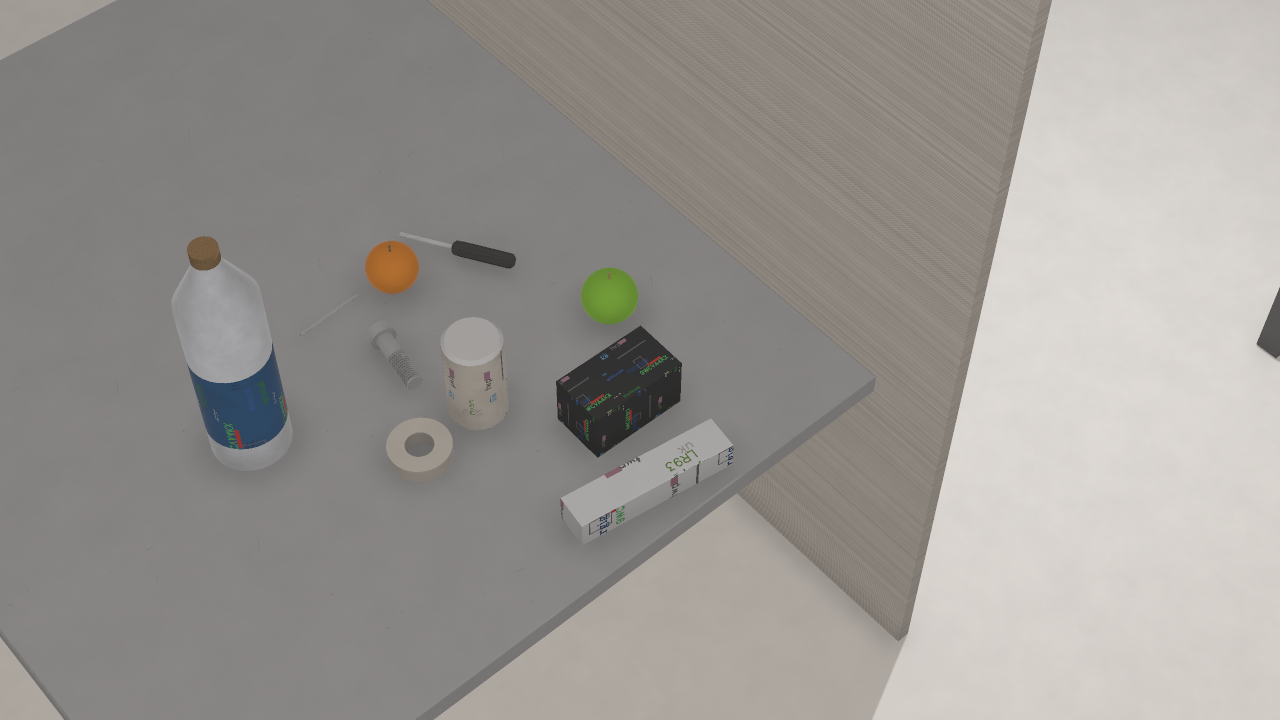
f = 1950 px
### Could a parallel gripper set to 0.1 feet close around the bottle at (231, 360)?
no

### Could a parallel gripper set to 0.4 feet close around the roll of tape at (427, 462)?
yes

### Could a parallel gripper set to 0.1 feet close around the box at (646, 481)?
no

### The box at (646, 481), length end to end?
0.6 feet

